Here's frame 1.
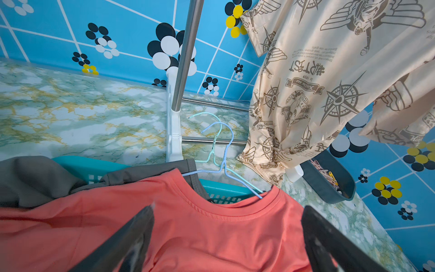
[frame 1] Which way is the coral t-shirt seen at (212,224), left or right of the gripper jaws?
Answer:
Left.
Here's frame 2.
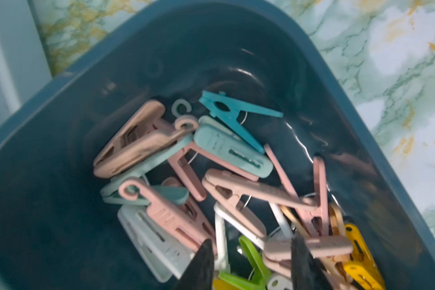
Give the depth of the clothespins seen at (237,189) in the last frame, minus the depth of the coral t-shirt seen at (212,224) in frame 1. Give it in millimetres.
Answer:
-97 mm.
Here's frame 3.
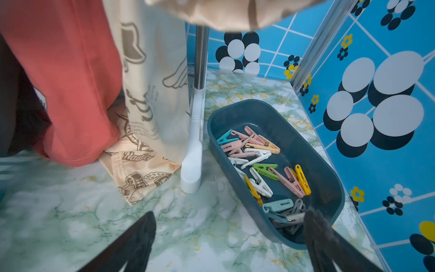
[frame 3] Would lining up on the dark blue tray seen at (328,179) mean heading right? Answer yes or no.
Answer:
Yes.
